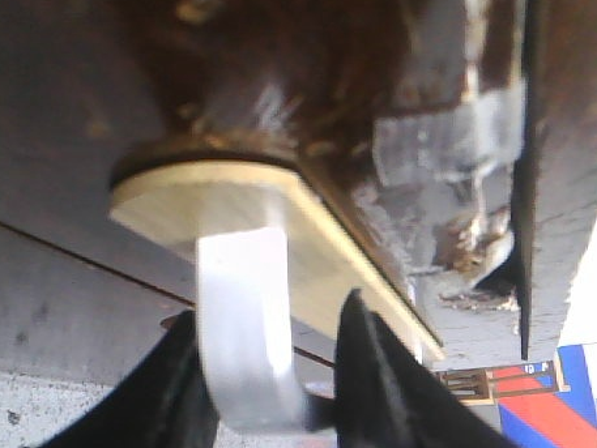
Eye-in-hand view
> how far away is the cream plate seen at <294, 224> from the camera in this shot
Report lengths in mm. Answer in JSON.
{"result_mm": 97}
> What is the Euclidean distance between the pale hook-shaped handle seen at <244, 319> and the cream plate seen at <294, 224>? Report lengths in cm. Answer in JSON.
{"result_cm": 1.6}
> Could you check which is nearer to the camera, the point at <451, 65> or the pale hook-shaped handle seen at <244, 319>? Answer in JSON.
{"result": "point at <451, 65>"}
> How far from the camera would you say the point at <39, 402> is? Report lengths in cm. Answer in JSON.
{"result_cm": 27.0}
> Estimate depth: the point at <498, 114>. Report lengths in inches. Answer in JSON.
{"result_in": 3.1}
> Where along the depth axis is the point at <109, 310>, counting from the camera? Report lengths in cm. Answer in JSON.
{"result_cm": 16.1}
